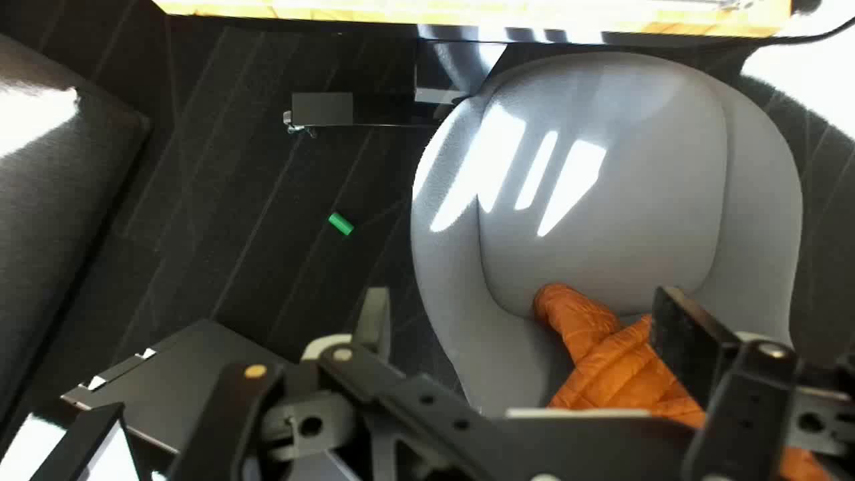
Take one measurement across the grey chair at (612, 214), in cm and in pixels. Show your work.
Actual size ~ 70.4 cm
Edges: (413, 262), (797, 170)
Apparent size = sqrt((797 - 413)**2 + (262 - 170)**2) = 395 px
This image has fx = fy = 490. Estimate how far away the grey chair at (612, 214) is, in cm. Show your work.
Depth = focal length * actual size / apparent size = 490 * 70.4 / 395 = 87.3 cm
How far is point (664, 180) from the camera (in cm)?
87.4
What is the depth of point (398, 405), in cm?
9.0
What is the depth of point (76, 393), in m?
0.66
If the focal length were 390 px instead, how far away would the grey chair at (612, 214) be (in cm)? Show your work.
Depth = focal length * actual size / apparent size = 390 * 70.4 / 395 = 69.5 cm
